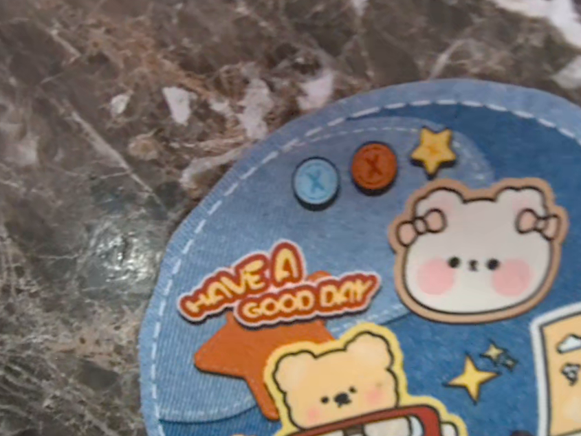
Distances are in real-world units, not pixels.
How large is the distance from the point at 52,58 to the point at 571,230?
0.523ft

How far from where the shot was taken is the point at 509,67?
13.1cm

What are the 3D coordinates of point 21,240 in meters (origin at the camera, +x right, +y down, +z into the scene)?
(-0.083, 0.006, 0.141)

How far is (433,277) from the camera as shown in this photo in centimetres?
14.6

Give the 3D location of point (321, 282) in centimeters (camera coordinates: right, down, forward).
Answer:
(0.9, 1.9, 14.6)

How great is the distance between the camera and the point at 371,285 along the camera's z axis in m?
0.15

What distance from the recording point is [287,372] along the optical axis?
0.15 meters

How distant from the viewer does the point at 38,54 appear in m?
0.13

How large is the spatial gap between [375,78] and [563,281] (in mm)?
84

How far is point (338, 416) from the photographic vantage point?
0.520ft

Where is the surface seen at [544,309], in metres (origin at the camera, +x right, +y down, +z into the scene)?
(0.080, 0.026, 0.150)

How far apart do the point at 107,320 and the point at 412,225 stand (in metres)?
0.10

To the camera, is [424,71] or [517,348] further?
[517,348]

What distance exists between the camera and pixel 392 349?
0.501 feet

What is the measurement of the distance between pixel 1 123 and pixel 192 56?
0.06 m

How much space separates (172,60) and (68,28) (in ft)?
0.10

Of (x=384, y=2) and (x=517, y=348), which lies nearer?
(x=384, y=2)

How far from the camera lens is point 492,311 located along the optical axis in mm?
149

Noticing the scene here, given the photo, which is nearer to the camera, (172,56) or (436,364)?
(172,56)

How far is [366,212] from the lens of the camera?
0.14 meters

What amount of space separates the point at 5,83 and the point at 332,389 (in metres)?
0.13
